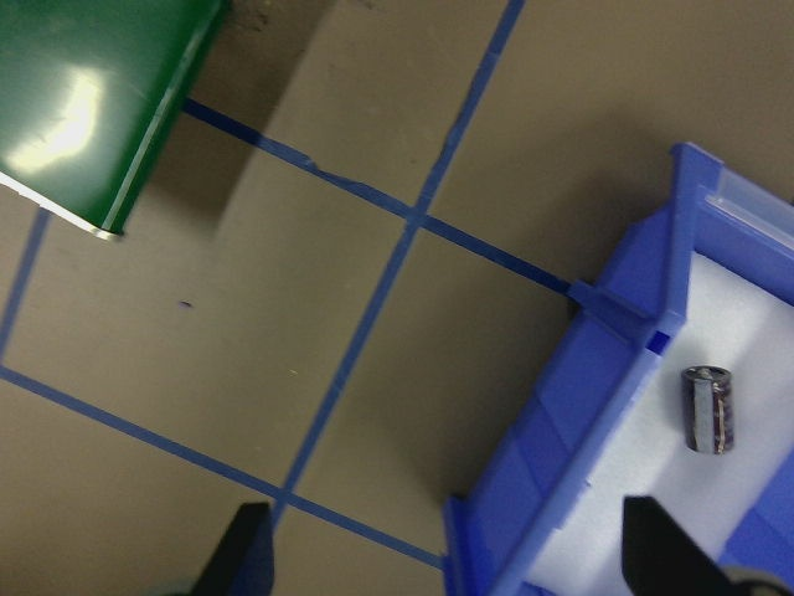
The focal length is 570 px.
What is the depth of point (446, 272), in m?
0.411
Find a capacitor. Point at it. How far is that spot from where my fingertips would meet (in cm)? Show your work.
Where the fingertips would meet: pixel (443, 510), depth ≈ 16.0 cm
Capacitor: pixel (707, 384), depth ≈ 40.1 cm
Ahead = object depth - fingertip depth = 40.1 - 16.0 = 24.1 cm
Right of the fingertips ≈ 20.2 cm
Down from the fingertips ≈ 0.3 cm
Distance = sqrt(ahead^2 + right^2 + down^2) = sqrt(24.1^2 + 20.2^2 + 0.3^2) = 31.4 cm
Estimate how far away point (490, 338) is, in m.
0.421
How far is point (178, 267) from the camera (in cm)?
41.2
